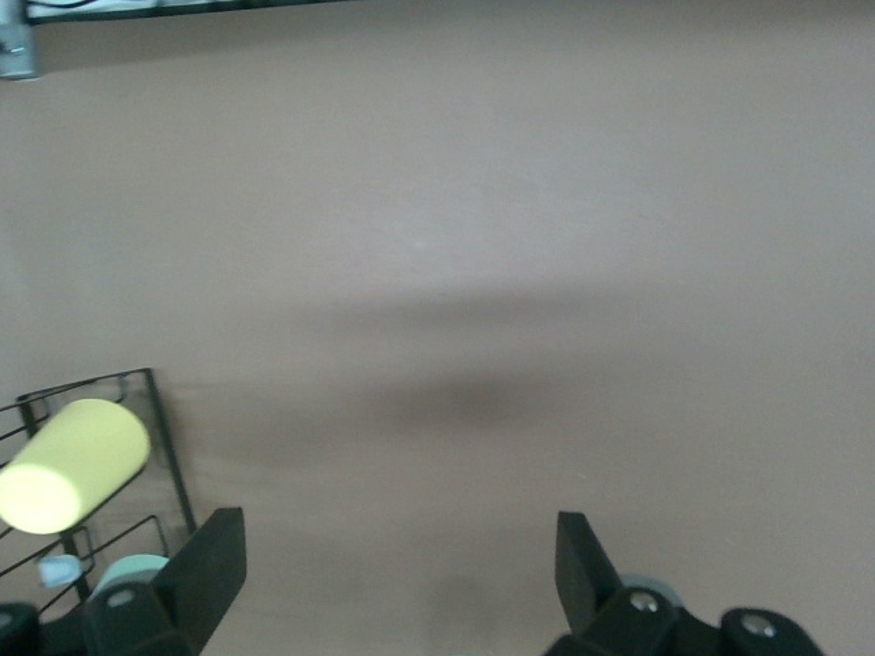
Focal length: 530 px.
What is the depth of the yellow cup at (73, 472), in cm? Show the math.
Physical size ≈ 6.9 cm
Endpoints: (35, 434), (104, 503)
Size in pixels = √((104 - 35)² + (503 - 434)²) = 98 px
Depth = focal length · physical size / size in pixels = 530 · 6.9 / 98 = 37.3 cm
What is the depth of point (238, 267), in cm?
48.2
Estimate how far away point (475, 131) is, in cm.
45.7
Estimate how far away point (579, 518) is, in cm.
13.6
